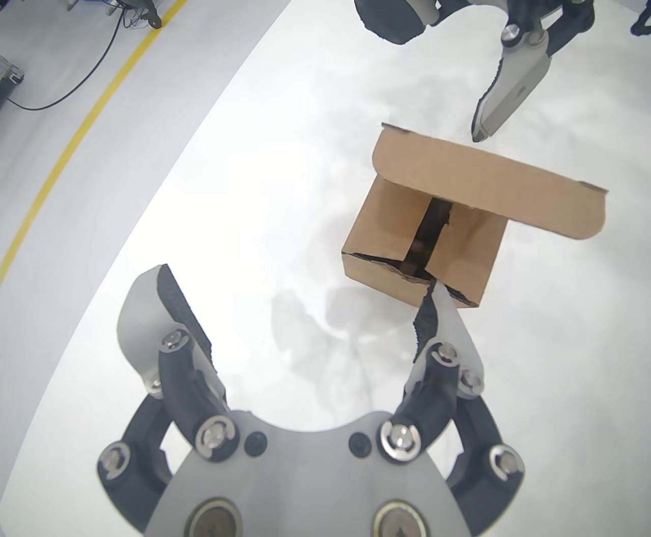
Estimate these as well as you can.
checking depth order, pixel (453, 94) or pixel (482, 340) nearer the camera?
pixel (482, 340)
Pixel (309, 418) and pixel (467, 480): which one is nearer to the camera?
pixel (467, 480)
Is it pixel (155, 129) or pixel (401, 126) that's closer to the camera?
pixel (401, 126)
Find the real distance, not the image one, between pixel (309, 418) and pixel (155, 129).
approx. 57.7 inches
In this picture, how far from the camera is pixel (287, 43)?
approx. 11.4 inches
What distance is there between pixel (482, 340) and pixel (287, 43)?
approx. 15.5 inches
